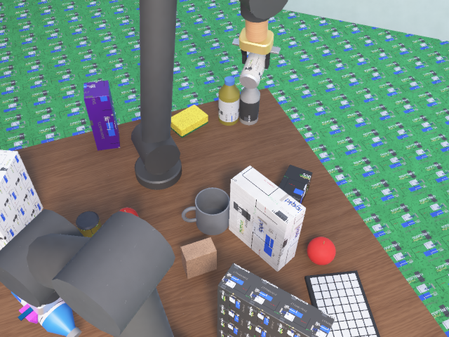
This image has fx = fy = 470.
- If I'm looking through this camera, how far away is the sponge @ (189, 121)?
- 1.45 m
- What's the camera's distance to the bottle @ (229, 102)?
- 1.42 m
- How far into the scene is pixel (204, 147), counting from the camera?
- 1.43 m
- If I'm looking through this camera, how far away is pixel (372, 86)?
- 3.02 m
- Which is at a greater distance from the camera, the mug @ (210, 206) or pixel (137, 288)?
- the mug @ (210, 206)
